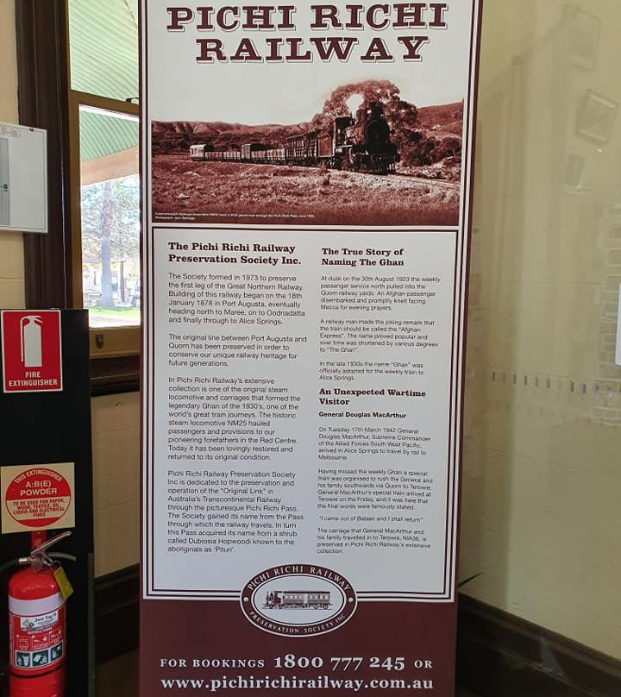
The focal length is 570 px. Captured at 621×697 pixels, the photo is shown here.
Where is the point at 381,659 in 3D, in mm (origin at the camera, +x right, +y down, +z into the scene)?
(184, 804, 1467)

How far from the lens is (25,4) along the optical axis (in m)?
1.70

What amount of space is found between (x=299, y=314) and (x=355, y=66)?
1.98 feet

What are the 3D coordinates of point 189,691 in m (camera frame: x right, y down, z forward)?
(-0.31, 0.89, 1.47)

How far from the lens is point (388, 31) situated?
1338mm

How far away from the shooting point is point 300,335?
1417 mm

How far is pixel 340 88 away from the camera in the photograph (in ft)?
4.46

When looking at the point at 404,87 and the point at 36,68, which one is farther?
the point at 36,68

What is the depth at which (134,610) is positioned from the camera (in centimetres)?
215

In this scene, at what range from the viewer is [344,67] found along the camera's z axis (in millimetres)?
1354

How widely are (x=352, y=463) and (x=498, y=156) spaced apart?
1025mm

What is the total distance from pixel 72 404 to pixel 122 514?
64cm

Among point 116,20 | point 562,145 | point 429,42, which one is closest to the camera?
point 429,42

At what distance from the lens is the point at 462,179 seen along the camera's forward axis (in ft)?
4.49

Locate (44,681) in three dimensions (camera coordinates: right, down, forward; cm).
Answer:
(-78, 98, 167)

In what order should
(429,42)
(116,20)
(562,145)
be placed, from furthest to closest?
(116,20) > (562,145) > (429,42)

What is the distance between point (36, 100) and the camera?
5.71 ft

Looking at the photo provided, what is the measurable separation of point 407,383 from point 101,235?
1.29 metres

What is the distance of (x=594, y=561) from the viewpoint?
1615 millimetres

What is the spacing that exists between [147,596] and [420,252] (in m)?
1.11

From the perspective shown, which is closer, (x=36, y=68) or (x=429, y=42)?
(x=429, y=42)

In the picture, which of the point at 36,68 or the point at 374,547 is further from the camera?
the point at 36,68

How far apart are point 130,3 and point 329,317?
1.60 meters
